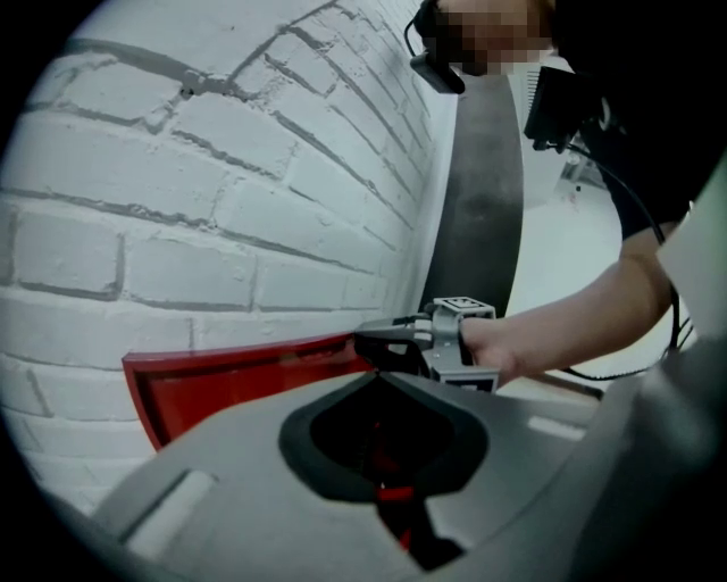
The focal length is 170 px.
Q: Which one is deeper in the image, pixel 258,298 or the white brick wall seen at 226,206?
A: pixel 258,298
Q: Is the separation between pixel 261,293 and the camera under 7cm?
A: no
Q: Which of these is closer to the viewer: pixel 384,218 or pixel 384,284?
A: pixel 384,218
